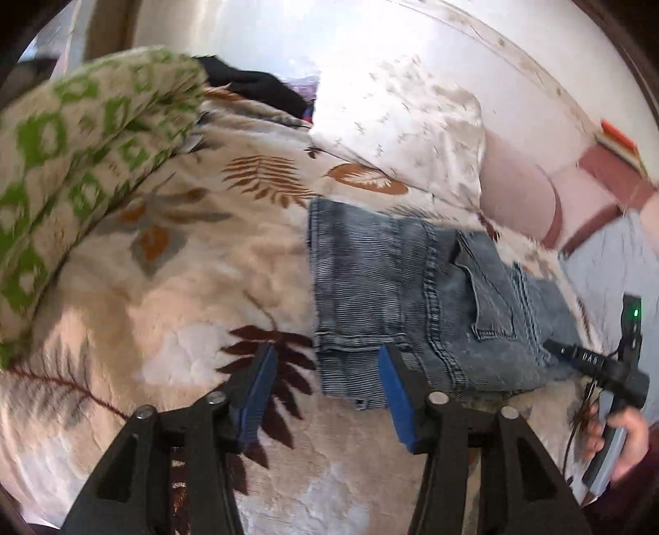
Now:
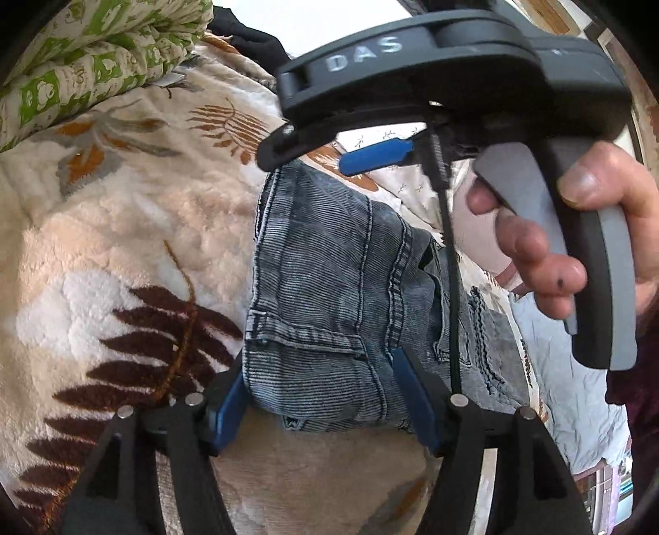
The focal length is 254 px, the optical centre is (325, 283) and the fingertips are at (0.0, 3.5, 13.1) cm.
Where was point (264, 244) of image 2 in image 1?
[318, 282]
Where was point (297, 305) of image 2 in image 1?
[350, 320]
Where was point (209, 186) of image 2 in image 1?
[263, 238]
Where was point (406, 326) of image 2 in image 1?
[443, 317]
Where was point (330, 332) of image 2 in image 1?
[376, 336]
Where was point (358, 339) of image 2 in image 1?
[402, 335]
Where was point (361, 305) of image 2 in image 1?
[402, 308]
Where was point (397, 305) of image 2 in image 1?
[432, 301]
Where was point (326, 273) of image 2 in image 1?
[369, 291]
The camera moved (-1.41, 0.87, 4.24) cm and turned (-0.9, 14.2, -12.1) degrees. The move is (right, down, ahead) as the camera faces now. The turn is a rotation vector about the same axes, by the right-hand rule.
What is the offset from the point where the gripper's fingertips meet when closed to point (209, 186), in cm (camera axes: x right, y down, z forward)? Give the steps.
Same point in image 1: (263, 238)
Lens distortion: too large to triangulate
Depth: about 15.4 cm
Right of the camera: about -8.1 cm
Down from the camera: about -6.7 cm
From the fingertips = (right, down, depth) - fingertips = (-8.1, -6.7, 15.4) - (0.0, 3.5, 13.1) = (-8.1, -10.2, 2.3) cm
Would closing now pinch that exact spot? no
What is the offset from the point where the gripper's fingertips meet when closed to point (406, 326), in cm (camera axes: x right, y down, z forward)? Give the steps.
Same point in image 1: (443, 317)
Lens distortion: too large to triangulate
Depth: about 15.6 cm
Right of the camera: about 5.3 cm
Down from the camera: about 2.8 cm
From the fingertips = (right, down, depth) - fingertips = (5.3, 2.8, 15.6) - (0.0, 3.5, 13.1) = (5.3, -0.7, 2.5) cm
Would closing now pinch that exact spot? no
